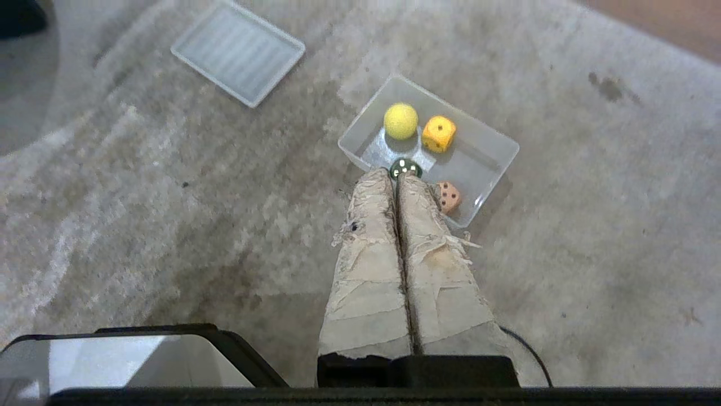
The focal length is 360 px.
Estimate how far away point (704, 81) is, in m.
0.682
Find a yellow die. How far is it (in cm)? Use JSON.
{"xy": [439, 131], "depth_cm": 64.4}
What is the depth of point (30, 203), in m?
0.751
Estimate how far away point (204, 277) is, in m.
0.668
